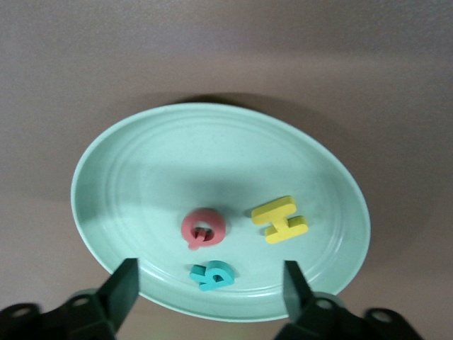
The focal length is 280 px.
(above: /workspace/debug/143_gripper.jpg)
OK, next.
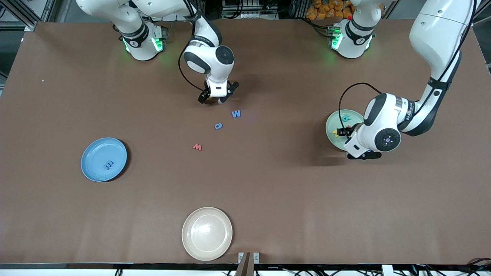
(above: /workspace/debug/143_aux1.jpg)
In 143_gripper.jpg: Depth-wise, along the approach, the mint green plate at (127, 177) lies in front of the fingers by 34 mm.
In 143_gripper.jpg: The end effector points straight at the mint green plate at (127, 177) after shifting 61 mm to the left and 56 mm up.
